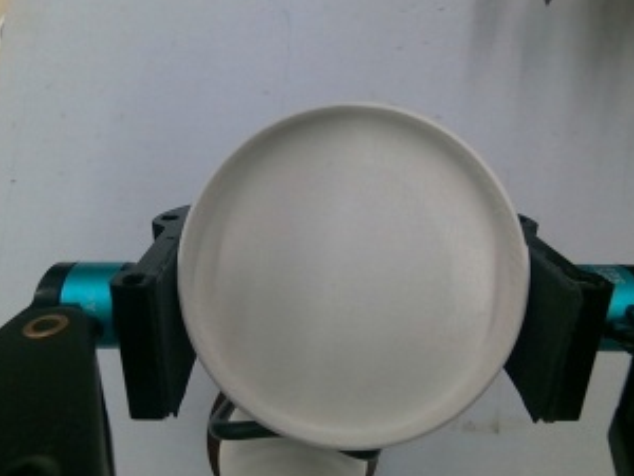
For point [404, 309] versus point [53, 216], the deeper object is point [53, 216].
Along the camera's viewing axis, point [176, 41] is 316 mm out.
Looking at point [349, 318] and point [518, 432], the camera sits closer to point [349, 318].
